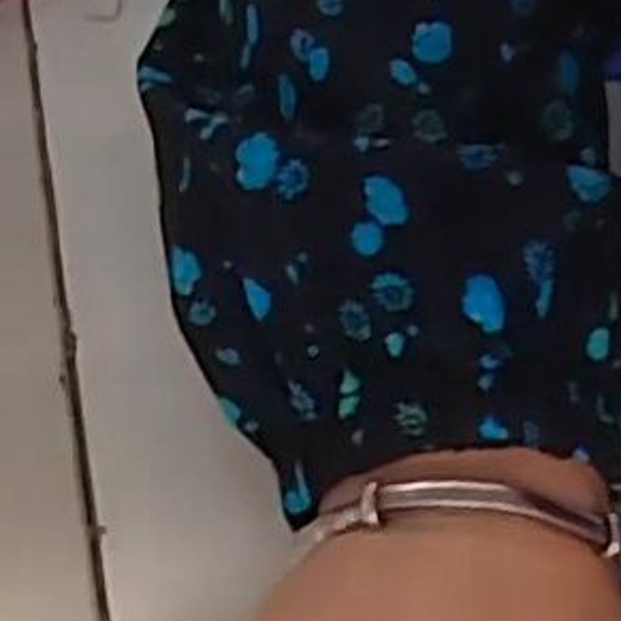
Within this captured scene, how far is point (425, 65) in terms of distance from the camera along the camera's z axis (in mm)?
276

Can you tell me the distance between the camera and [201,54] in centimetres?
32.6

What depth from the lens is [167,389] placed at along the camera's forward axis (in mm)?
300

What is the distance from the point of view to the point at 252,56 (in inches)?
12.39

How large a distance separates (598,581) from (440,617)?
3.4 cm

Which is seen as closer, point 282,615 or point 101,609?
point 282,615

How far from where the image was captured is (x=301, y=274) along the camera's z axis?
0.797 feet

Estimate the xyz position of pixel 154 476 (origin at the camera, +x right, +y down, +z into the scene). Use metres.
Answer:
(-0.036, 0.038, 0.294)

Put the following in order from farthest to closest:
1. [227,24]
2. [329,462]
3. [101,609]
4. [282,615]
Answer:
[227,24], [101,609], [329,462], [282,615]

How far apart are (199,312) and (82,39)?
0.123 meters

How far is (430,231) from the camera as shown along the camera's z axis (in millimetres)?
239

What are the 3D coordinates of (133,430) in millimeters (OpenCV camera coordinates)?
(-41, 28, 299)

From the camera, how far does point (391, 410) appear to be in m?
0.237

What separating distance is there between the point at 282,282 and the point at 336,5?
7.3 cm

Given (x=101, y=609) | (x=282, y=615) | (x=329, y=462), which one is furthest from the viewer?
(x=101, y=609)

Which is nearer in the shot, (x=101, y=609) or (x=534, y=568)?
(x=534, y=568)

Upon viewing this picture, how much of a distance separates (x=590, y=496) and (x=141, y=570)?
4.07 inches

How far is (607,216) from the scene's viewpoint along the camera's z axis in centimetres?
25.4

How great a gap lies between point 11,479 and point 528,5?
157mm

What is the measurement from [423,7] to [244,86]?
55 millimetres

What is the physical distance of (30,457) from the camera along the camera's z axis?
299mm

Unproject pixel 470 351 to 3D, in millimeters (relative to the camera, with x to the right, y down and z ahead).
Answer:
(29, 7, 240)
